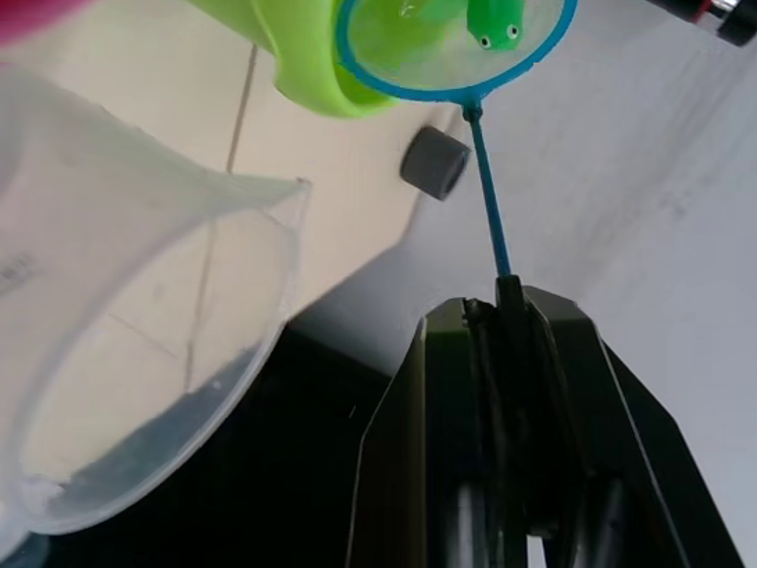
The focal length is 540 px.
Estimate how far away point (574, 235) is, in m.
0.61
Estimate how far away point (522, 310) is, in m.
0.08
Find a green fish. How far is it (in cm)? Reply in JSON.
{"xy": [489, 10], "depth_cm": 15.9}
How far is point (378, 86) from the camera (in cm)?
15.4
